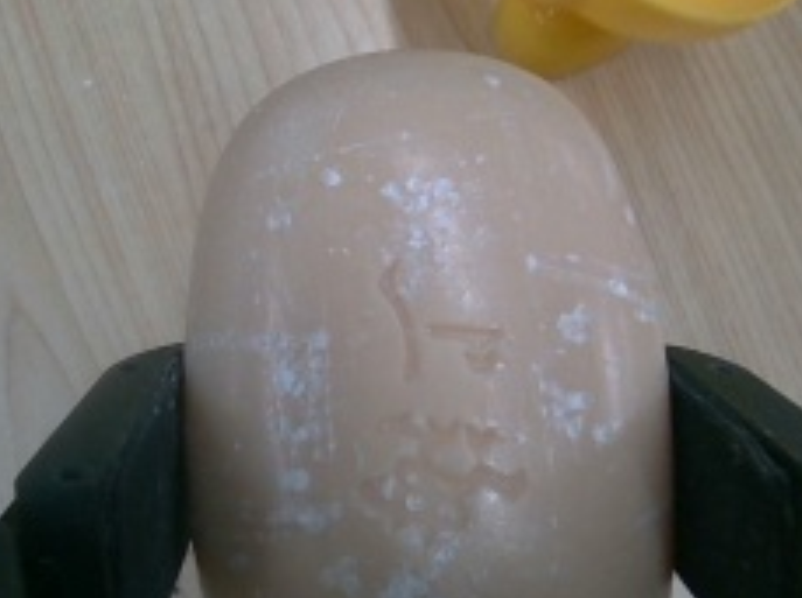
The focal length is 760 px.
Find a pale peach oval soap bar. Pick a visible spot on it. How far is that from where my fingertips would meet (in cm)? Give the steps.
Where the fingertips would meet: at (419, 403), depth ≈ 11.2 cm
Pale peach oval soap bar: at (429, 403), depth ≈ 6.9 cm
Ahead = object depth − fingertip depth = 6.9 − 11.2 = -4.3 cm
Right of the fingertips ≈ -0.2 cm
Down from the fingertips ≈ -0.2 cm
Total distance = √(ahead² + right² + down²) = √((-4.3)² + (-0.2)² + (-0.2)²) = 4.3 cm
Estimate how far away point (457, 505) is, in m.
0.068
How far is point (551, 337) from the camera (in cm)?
7.1
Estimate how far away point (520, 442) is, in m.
0.069
